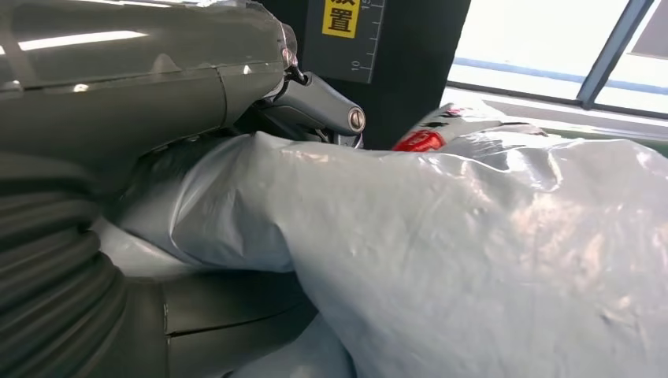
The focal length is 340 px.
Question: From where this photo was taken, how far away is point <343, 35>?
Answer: ~0.203 meters

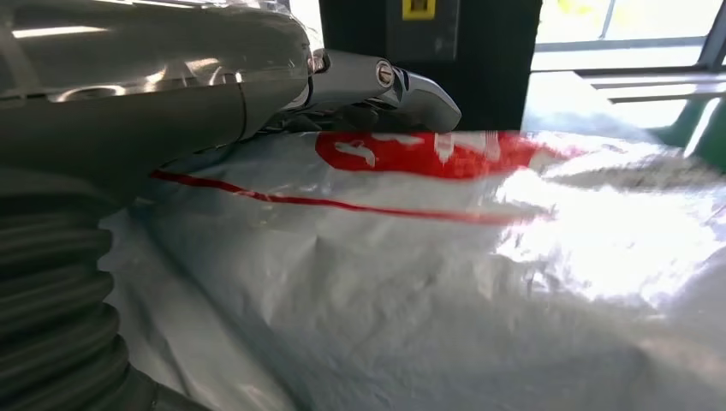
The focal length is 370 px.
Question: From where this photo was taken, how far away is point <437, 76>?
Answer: ~0.248 meters

